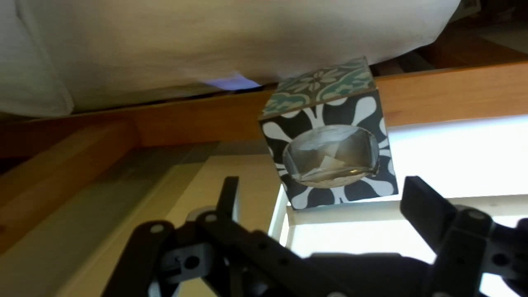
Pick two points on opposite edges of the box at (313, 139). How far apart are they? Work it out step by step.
Real size ≈ 10.9 cm
Edge pixels: (269, 149), (384, 124)
Apparent size = √((384 − 269)² + (149 − 124)²) = 118 px
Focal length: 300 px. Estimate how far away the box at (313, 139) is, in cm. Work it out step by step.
Depth = focal length × real size / apparent size = 300 × 10.9 / 118 = 27.7 cm
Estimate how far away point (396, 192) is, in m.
0.30
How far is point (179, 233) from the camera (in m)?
0.11
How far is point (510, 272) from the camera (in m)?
0.11
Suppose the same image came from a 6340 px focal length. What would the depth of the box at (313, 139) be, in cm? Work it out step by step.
Depth = focal length × real size / apparent size = 6340 × 10.9 / 118 = 585.6 cm
